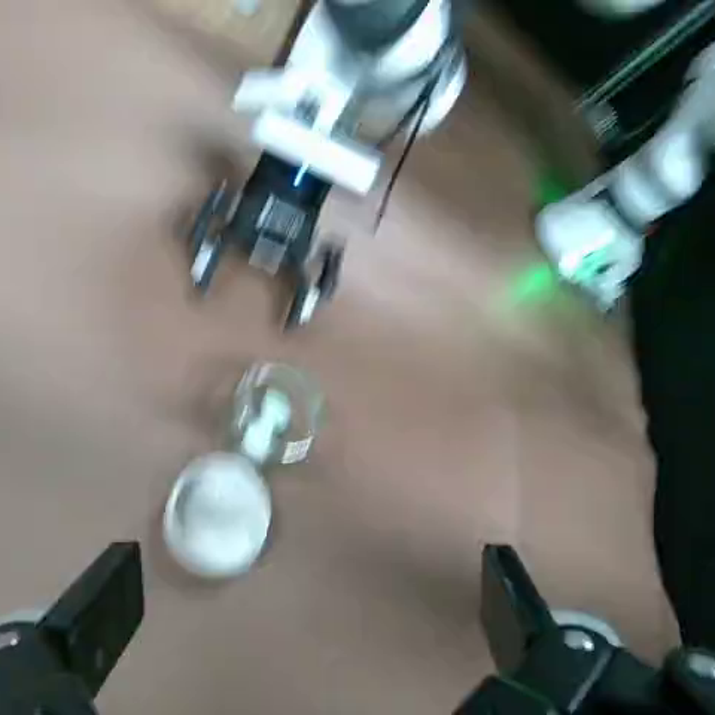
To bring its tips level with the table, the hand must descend 34.2 cm.
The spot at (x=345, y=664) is 0.0 cm above the table.
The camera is 48.3 cm above the table.
